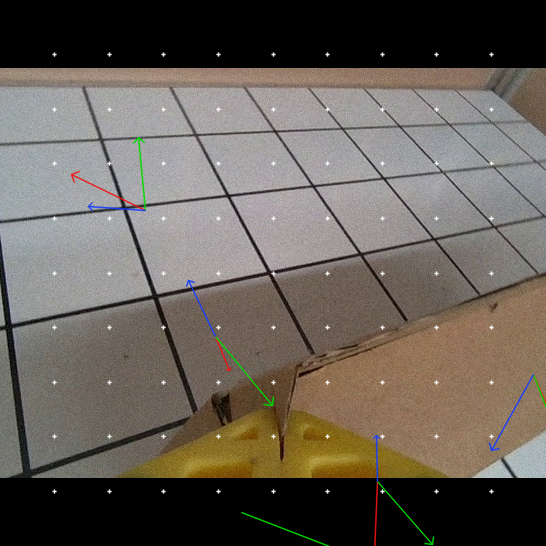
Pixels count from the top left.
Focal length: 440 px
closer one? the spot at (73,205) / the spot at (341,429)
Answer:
spot at (341,429)
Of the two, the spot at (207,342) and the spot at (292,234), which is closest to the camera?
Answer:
spot at (207,342)
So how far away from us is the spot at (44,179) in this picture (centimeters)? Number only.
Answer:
38
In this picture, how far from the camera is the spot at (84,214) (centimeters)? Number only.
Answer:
37
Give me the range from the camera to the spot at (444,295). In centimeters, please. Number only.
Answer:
41
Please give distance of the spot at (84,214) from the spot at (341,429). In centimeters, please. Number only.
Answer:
34
